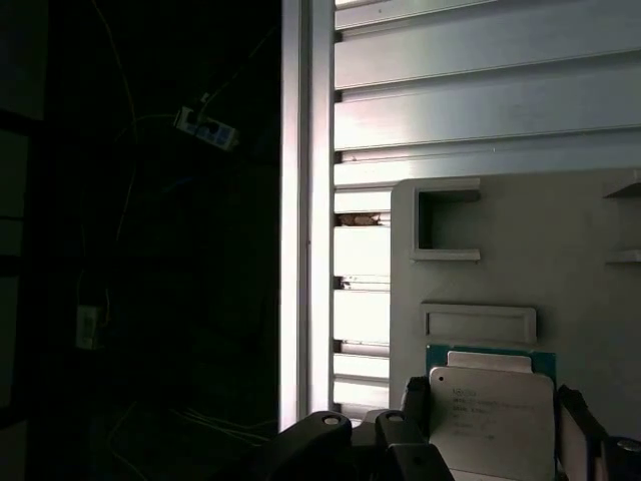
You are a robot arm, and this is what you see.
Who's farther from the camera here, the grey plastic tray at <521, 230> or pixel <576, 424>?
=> grey plastic tray at <521, 230>
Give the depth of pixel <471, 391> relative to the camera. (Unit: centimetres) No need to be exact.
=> 16
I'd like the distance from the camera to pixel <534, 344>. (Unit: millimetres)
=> 192
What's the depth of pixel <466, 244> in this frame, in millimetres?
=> 211
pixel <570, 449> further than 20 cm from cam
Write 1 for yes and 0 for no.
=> 0
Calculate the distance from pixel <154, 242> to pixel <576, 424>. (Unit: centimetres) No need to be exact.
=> 162
